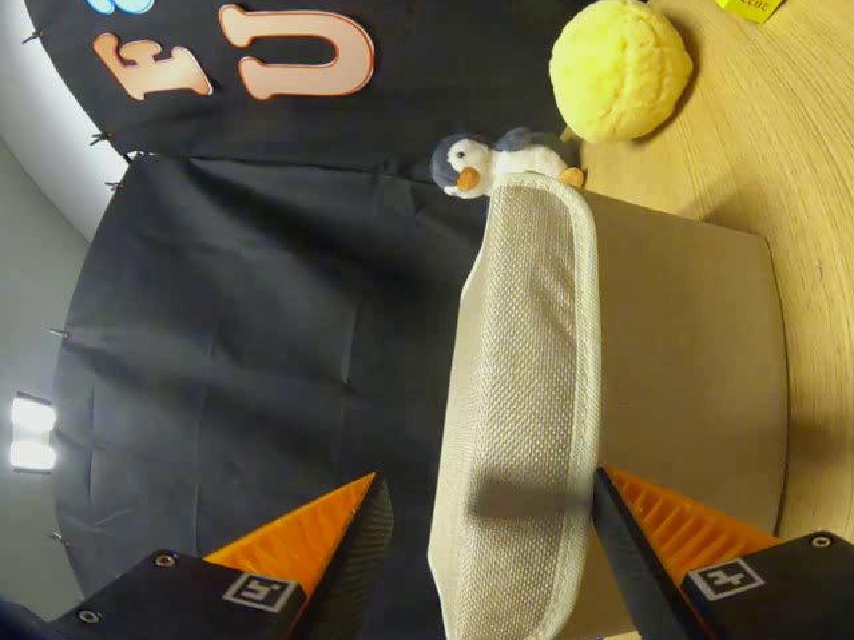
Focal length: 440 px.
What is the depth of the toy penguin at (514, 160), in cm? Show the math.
Physical size ≈ 20.3 cm
Edges: (430, 169), (574, 155)
Size in the image = √((574 − 430)² + (169 − 155)²) = 145 px
Depth = focal length × physical size / size in the image = 440 × 20.3 / 145 = 61.6 cm
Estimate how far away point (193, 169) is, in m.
1.10
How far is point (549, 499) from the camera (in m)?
0.13
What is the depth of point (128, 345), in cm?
91.0
